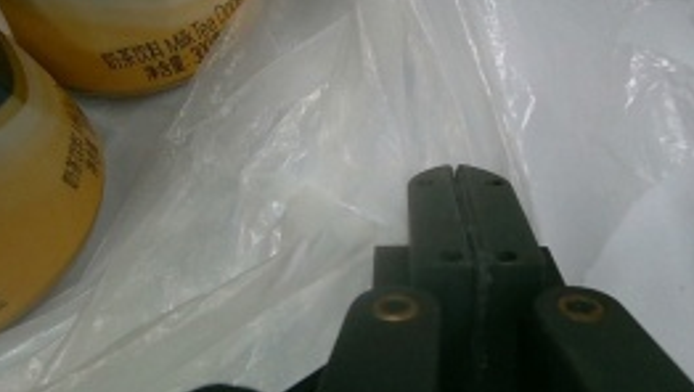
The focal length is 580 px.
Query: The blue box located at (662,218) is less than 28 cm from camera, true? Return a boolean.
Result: I can't find the blue box in this picture.
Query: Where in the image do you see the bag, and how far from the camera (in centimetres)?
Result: (409,62), 12.2 cm
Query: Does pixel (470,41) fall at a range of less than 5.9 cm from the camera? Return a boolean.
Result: false
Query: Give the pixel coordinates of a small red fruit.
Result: The camera can't see the small red fruit from here.
